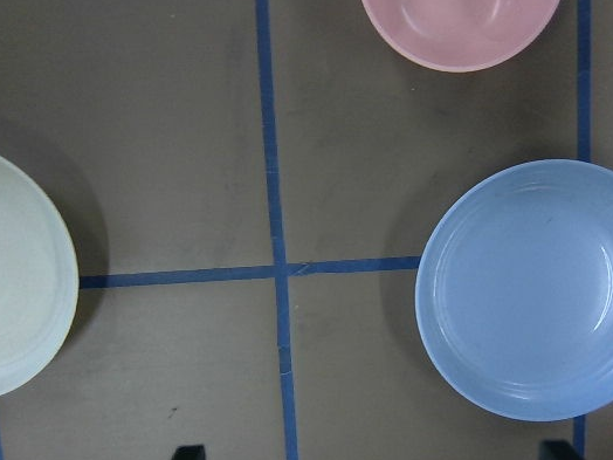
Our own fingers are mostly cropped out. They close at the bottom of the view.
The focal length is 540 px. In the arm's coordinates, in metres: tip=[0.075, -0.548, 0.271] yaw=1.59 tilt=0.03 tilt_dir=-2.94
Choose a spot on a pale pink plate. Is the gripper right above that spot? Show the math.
Pale pink plate: at (447, 23)
Where the gripper would land: (347, 303)
Offset right in the image ≈ 0.078 m
Offset up in the image ≈ 0.209 m
Image right, in the arm's axes = (cos(yaw), sin(yaw)) = (cos(1.59), sin(1.59)) = (-0.019, 1.000)
Image up, in the arm's axes = (-sin(yaw), cos(yaw)) = (-1.000, -0.019)
Move = offset right × image right + offset up × image up = 0.078 × (-0.019, 1.000) + 0.209 × (-1.000, -0.019) = (-0.210, 0.074) m
Target = tip + move = (0.075, -0.548) + (-0.210, 0.074) = (-0.135, -0.474) m
Length of the move = √((-0.210)² + 0.074²) = 0.223 m
Lined up (within 0.02 m)? 0.223 ≥ 0.02, so no
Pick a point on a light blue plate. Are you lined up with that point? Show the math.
Light blue plate: at (549, 288)
Where the gripper would land: (347, 303)
Offset right in the image ≈ 0.159 m
Offset up in the image ≈ 0.009 m
Image right, in the arm's axes = (cos(yaw), sin(yaw)) = (cos(1.59), sin(1.59)) = (-0.019, 1.000)
Image up, in the arm's axes = (-sin(yaw), cos(yaw)) = (-1.000, -0.019)
Move = offset right × image right + offset up × image up = 0.159 × (-0.019, 1.000) + 0.009 × (-1.000, -0.019) = (-0.012, 0.159) m
Target = tip + move = (0.075, -0.548) + (-0.012, 0.159) = (0.063, -0.389) m
Length of the move = √((-0.012)² + 0.159²) = 0.159 m
Lined up (within 0.02 m)? 0.159 ≥ 0.02, so no
